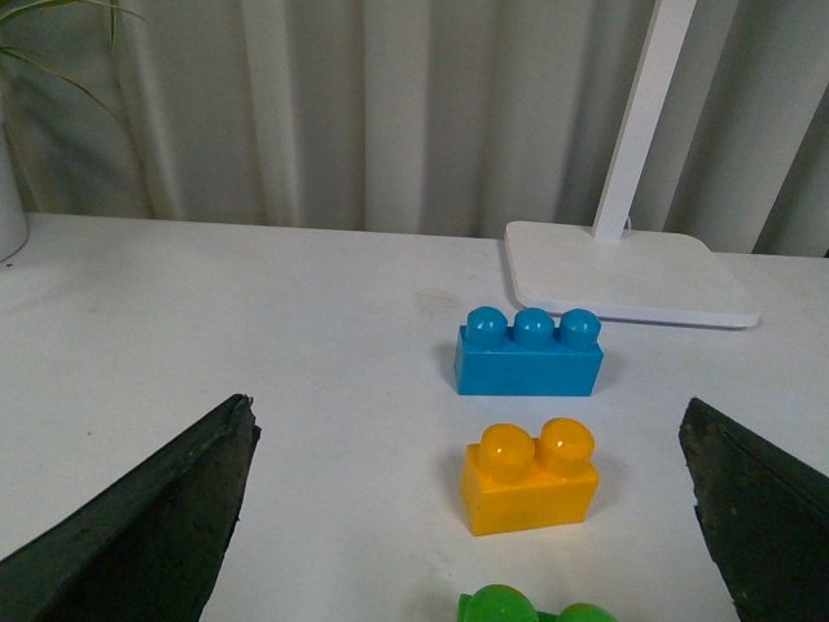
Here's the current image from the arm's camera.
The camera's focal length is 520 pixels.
Query: Exceeds 3 inches in width: the blue brick?
A) No B) Yes
Result: A
Query: I need the width of the yellow block.
A) 5.6 inches B) 2.7 inches
Result: B
Query: What's the camera depth reading for the blue brick?
A) 9.1 inches B) 13.7 inches C) 20.6 inches D) 6.1 inches
Result: B
Query: Before I go further, how long is the blue brick?
A) 0.9 inches B) 8.3 inches C) 3.9 inches D) 1.9 inches
Result: C
